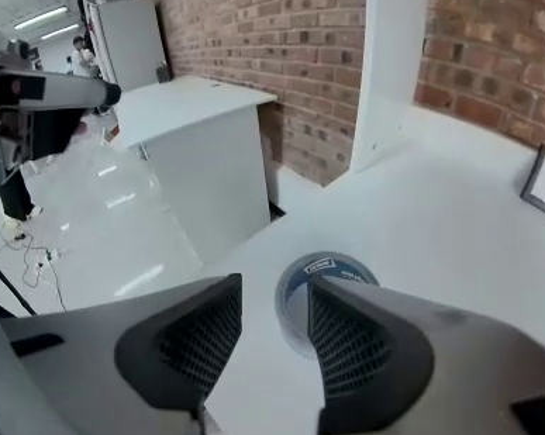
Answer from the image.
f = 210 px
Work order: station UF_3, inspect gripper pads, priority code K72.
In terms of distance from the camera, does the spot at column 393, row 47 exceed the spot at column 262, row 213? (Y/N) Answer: N
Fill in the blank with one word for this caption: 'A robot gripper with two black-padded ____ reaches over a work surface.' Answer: Fingers
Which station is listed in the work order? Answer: The work order lists station UF_3.
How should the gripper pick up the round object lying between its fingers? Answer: Grip it gently by its outer edges.
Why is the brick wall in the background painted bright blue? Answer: The brick wall isn't blue; its bricks are reddish-brown.
